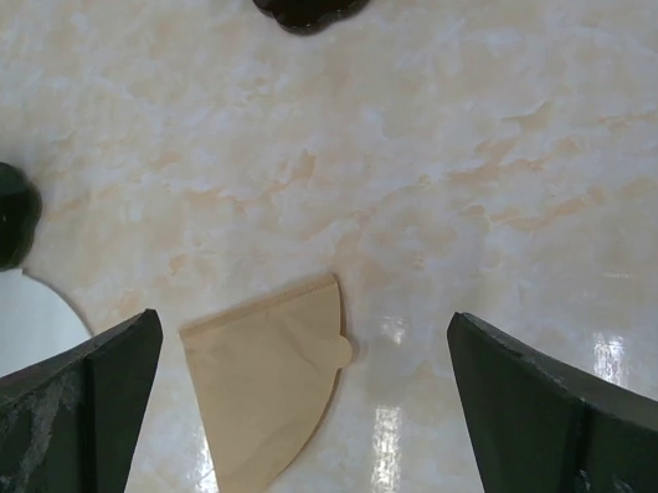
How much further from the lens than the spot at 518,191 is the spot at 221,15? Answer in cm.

Roughly 8.7 cm

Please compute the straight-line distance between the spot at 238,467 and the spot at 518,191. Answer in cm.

Roughly 23.4 cm

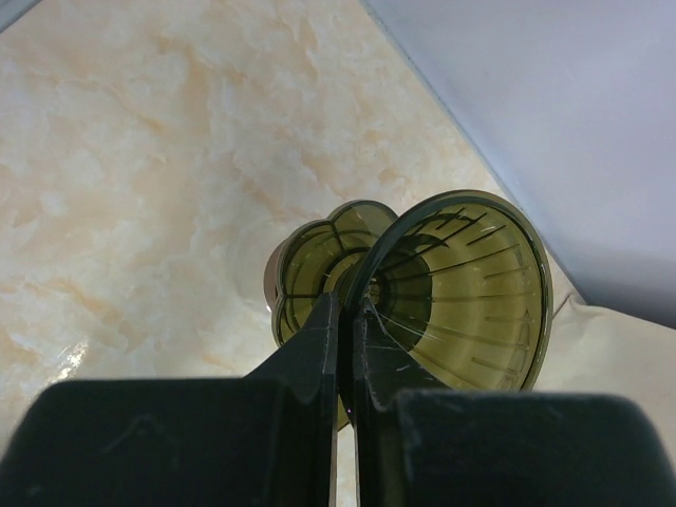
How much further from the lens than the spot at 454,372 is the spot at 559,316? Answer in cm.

Roughly 29.8 cm

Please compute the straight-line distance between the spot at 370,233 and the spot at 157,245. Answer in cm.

Roughly 19.0 cm

